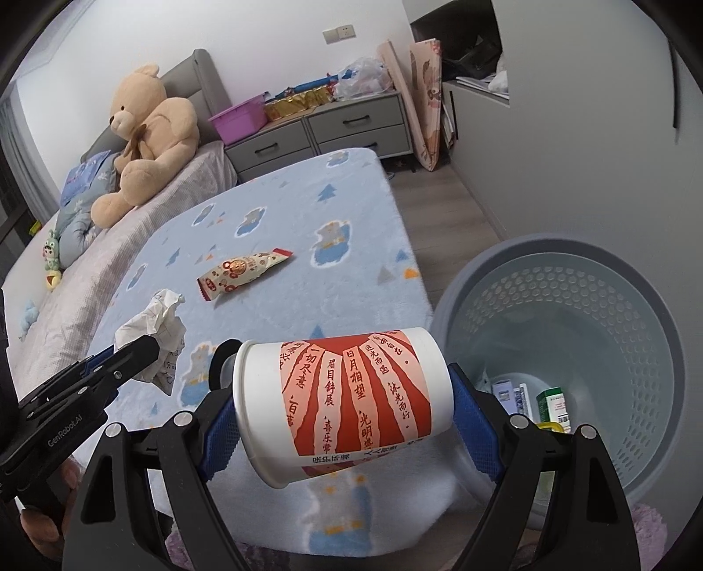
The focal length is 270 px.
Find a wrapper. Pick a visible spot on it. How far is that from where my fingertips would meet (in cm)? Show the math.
Where the fingertips would meet: at (354, 368), depth ≈ 12.9 cm
Wrapper: at (235, 272), depth ≈ 31.0 cm
Ahead = object depth - fingertip depth = 31.0 - 12.9 = 18.1 cm
Right of the fingertips ≈ -14.4 cm
Down from the fingertips ≈ -6.3 cm
Distance = √(ahead² + right² + down²) = √(18.1² + (-14.4)² + (-6.3)²) = 24.0 cm
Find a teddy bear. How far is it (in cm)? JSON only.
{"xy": [157, 125], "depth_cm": 90.4}
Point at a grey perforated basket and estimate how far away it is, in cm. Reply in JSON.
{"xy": [543, 312], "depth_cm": 27.3}
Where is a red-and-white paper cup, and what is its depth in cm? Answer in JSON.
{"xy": [328, 405], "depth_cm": 8.7}
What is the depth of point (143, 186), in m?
0.734
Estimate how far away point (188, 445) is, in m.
0.060
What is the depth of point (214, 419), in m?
0.073
